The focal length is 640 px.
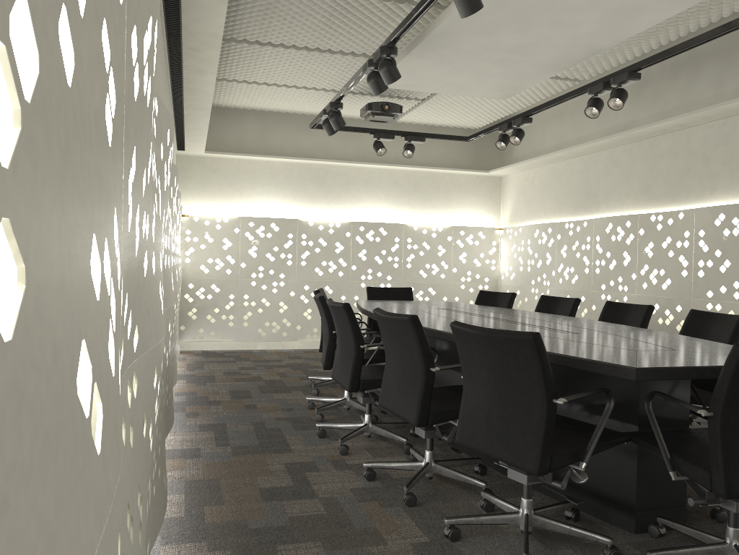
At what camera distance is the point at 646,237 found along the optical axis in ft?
16.7

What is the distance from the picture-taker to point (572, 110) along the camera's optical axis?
621 centimetres

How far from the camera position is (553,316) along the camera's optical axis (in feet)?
12.8

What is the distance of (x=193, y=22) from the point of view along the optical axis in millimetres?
2898

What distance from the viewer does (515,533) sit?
2292 mm

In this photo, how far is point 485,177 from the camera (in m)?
7.55

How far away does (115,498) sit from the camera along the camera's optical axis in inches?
21.1

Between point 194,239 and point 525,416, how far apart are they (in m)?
5.24

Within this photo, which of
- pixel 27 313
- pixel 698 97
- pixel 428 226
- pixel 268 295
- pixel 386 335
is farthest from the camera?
pixel 428 226

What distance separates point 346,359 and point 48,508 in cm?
297

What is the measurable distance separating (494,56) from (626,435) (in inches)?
91.3

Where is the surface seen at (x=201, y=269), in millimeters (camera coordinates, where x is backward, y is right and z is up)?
(-6541, -1715, 77)

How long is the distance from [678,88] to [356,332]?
3405mm

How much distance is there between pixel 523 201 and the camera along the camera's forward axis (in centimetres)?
709

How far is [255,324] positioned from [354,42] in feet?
10.7

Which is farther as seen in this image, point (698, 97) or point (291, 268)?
point (291, 268)

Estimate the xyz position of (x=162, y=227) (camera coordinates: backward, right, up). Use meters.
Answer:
(-2.04, -0.66, 0.16)

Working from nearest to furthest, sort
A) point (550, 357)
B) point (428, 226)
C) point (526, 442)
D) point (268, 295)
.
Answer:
point (526, 442) < point (550, 357) < point (268, 295) < point (428, 226)

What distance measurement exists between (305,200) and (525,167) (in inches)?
93.8

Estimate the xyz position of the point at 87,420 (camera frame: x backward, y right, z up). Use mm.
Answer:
(-412, -181, -92)

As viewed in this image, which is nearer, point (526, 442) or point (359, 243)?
point (526, 442)

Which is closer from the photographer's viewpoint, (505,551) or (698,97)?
(505,551)

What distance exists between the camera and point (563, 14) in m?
3.02
